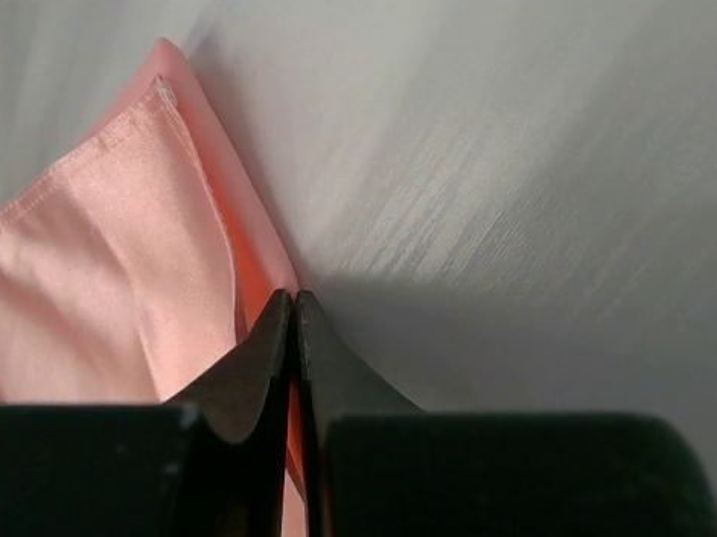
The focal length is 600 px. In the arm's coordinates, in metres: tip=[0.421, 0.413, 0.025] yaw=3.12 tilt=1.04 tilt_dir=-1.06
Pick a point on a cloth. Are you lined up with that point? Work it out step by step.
Cloth: pixel (136, 263)
Spot straight below the gripper: (300, 303)
Offset right in the picture ≈ -0.059 m
Offset up in the picture ≈ 0.007 m
Picture right, in the arm's axes = (cos(yaw), sin(yaw)) = (cos(3.12), sin(3.12)) = (-1.000, 0.022)
Picture up, in the arm's axes = (-sin(yaw), cos(yaw)) = (-0.022, -1.000)
Move = offset right × picture right + offset up × picture up = -0.059 × (-1.000, 0.022) + 0.007 × (-0.022, -1.000) = (0.059, -0.008) m
Target = tip + move = (0.421, 0.413) + (0.059, -0.008) = (0.480, 0.405) m
Distance to move = √(0.059² + (-0.008)²) = 0.060 m
Lined up (within 0.02 m)? 0.060 ≥ 0.02, so no
